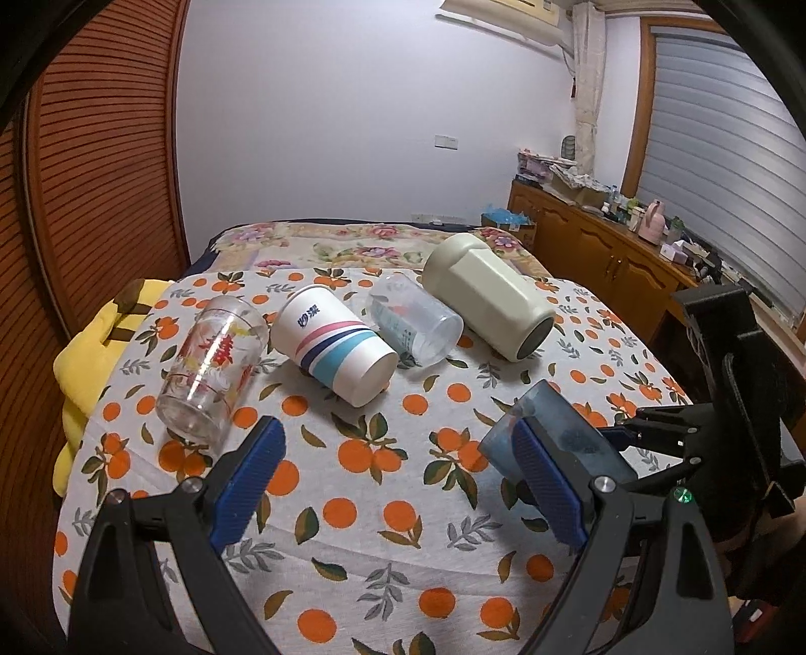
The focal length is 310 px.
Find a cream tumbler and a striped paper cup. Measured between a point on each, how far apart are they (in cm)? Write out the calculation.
Cream tumbler: at (486, 295), depth ≈ 28.5 cm
Striped paper cup: at (335, 343), depth ≈ 21.2 cm
Gap in the image plane ≈ 13.4 cm
Depth gap = 28.5 - 21.2 = 7.3 cm
Total distance = √(gap in the image plane² + depth gap²) = √(13.4² + 7.3²) = 15.3 cm
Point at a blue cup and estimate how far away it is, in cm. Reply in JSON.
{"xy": [569, 439], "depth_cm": 15.4}
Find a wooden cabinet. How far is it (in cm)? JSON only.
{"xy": [615, 252], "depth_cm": 127.9}
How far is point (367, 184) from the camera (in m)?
1.955
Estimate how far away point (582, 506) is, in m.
0.062
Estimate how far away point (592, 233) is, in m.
1.417
